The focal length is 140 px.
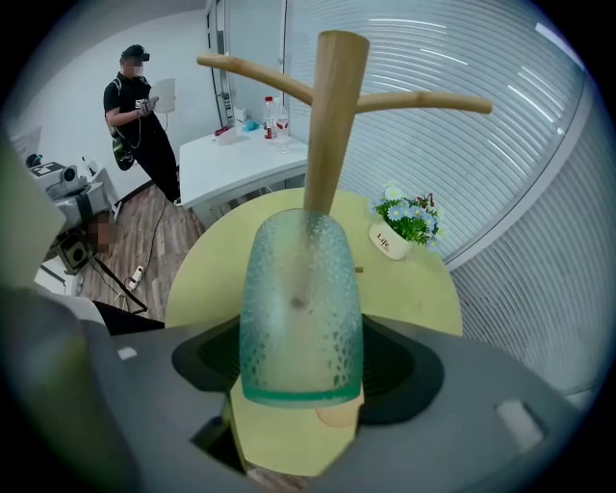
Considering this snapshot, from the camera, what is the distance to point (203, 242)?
0.364 m

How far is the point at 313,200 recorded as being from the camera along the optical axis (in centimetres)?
9.4

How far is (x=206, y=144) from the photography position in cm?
67.7

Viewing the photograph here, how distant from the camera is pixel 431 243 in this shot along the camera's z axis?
0.258 meters

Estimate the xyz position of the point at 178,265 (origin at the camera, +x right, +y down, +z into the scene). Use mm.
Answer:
(-1148, 193, 1071)

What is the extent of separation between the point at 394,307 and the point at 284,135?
720 mm

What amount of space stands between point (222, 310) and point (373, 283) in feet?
1.160

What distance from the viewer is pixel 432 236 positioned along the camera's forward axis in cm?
25.6

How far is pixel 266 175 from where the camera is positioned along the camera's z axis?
51.2cm

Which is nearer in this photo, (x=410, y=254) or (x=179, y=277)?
(x=179, y=277)

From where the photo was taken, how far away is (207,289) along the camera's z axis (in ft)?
0.967

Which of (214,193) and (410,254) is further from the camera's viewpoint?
(214,193)

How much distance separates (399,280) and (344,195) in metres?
0.344

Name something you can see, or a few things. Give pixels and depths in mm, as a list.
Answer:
- wooden mug tree [331, 124]: 54 mm

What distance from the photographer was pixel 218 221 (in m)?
0.408

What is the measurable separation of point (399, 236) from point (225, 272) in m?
0.431

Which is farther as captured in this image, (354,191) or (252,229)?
(354,191)

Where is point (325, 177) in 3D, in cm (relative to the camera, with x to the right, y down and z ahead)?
(1.2, -3.8, 7.9)
